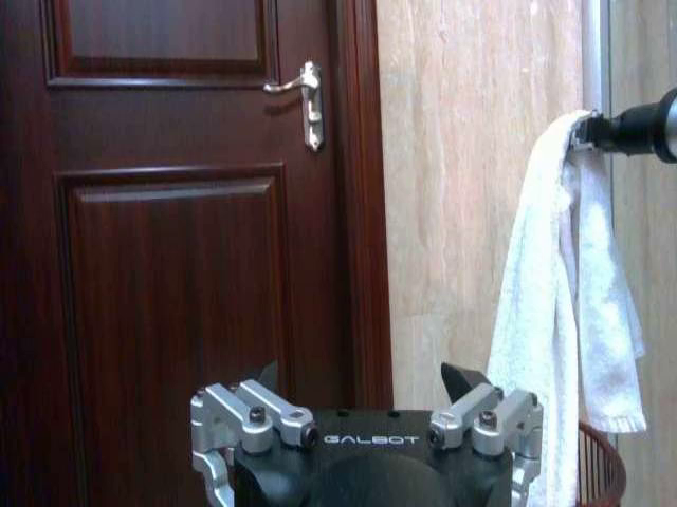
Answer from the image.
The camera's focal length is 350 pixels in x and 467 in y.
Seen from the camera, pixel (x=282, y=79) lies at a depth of 75.7cm.
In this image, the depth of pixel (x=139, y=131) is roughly 69.8cm.
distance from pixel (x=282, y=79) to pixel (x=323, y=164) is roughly 16.3cm
